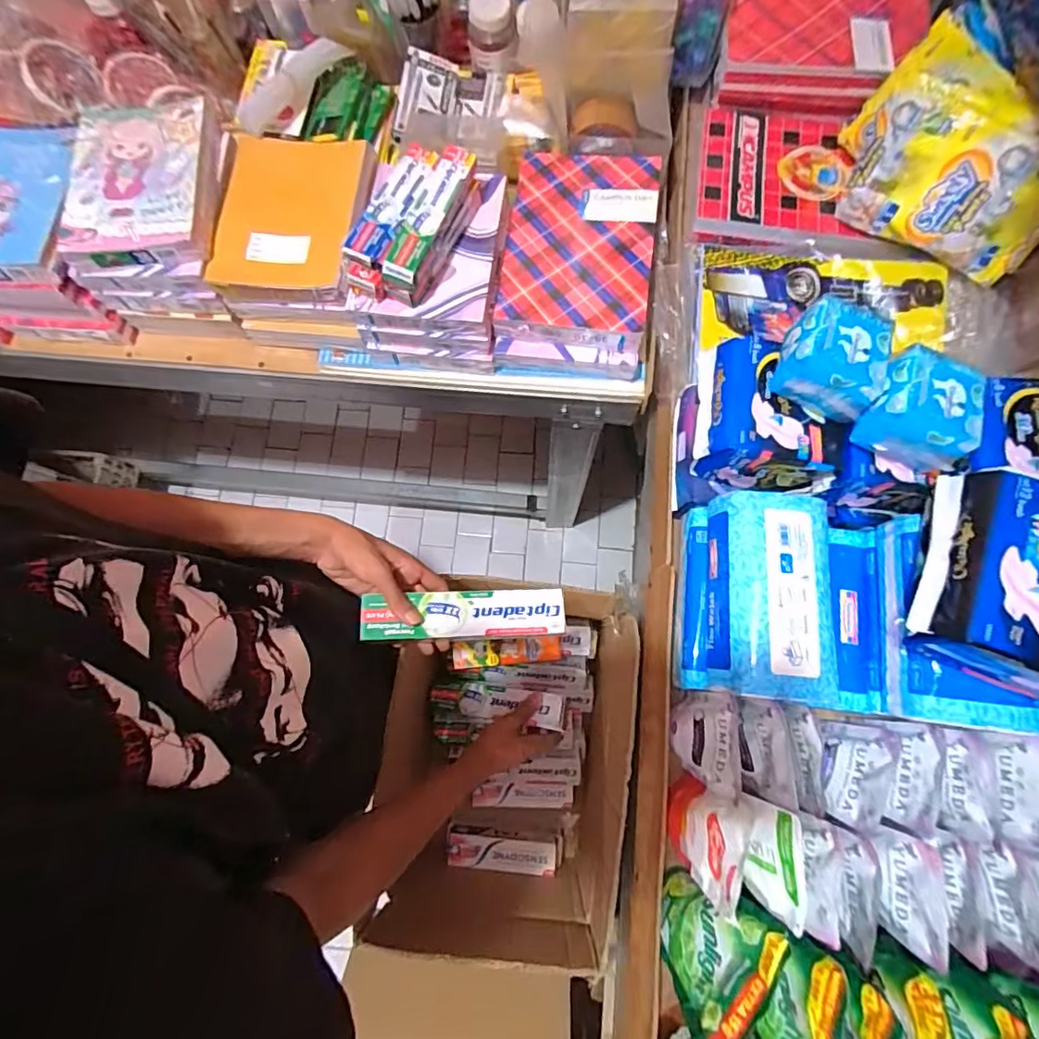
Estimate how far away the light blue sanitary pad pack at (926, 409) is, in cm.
45.9
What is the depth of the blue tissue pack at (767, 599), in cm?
51.5
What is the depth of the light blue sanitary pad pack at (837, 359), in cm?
47.6
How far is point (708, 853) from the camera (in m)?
0.46
